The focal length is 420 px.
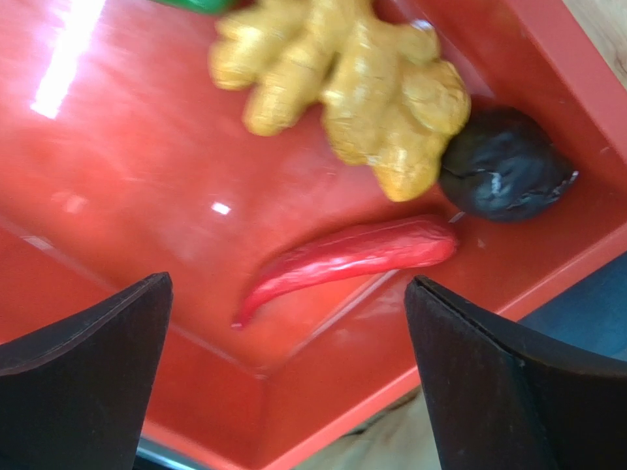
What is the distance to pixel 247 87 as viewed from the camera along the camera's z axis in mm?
221

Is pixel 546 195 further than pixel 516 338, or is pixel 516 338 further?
pixel 546 195

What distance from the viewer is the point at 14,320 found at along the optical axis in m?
0.22

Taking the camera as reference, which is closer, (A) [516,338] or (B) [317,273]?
(A) [516,338]

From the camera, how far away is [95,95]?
8.64 inches

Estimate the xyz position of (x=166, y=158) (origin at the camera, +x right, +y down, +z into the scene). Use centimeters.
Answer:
(-8.6, -4.4, 23.9)

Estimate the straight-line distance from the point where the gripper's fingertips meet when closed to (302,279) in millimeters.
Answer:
107

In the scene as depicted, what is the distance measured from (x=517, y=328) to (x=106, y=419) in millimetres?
97

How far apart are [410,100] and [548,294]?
0.11m

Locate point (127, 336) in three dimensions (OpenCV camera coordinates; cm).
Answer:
(-4.9, 2.7, 10.8)

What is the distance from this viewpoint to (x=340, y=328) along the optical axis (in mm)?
294

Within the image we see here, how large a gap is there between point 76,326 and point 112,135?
17.0 centimetres

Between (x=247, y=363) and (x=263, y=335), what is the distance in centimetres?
3.1

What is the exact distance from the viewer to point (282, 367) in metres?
0.32

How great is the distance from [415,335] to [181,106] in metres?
0.17

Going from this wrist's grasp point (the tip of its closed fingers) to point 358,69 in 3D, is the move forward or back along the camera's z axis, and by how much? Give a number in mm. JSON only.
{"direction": "forward", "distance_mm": 47}

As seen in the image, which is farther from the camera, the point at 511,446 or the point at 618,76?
the point at 618,76

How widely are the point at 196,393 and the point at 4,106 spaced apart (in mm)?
210

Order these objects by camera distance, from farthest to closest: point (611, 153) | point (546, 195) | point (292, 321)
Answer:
point (292, 321)
point (546, 195)
point (611, 153)

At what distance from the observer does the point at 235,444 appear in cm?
27.7

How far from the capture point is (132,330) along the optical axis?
111mm

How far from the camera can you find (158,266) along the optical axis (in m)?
0.28

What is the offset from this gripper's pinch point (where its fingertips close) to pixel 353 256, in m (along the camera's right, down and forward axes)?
(0.033, -0.004, 0.099)

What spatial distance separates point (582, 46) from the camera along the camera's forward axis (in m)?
0.15

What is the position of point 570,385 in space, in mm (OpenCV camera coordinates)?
(37, 22, 63)

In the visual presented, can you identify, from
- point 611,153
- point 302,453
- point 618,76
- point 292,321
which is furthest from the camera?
point 292,321

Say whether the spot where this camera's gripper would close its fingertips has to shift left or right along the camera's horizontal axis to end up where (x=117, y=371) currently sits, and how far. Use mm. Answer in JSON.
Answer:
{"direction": "left", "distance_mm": 38}
